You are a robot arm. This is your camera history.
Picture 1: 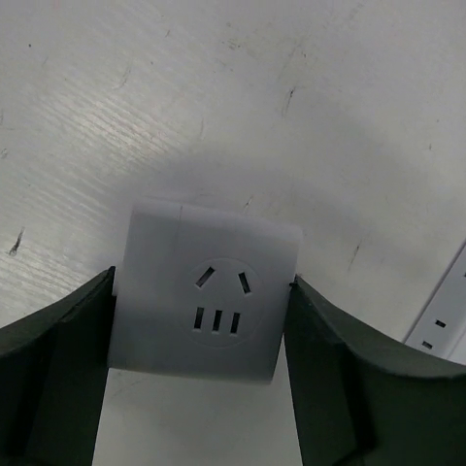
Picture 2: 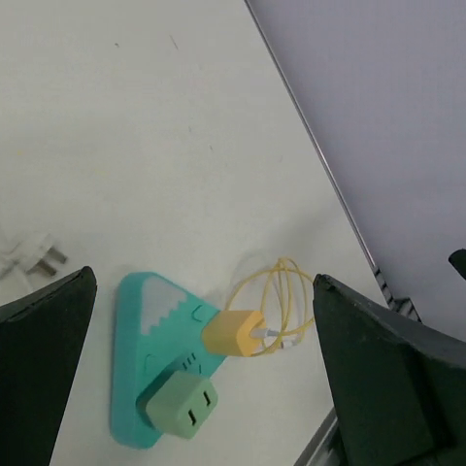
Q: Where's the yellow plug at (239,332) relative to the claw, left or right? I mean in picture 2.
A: right
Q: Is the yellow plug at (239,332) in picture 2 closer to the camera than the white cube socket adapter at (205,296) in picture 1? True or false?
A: false
